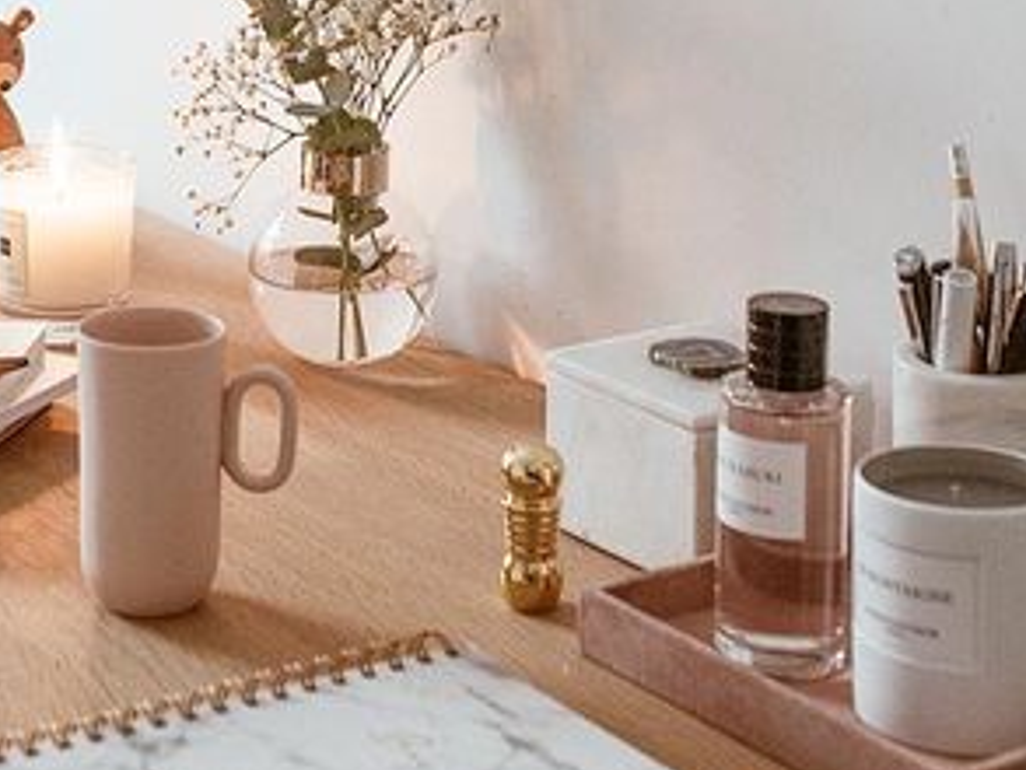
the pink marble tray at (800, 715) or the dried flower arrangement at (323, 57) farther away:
the dried flower arrangement
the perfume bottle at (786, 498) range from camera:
1.43 metres
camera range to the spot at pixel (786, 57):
1.64 metres
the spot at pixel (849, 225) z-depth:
1.62 metres
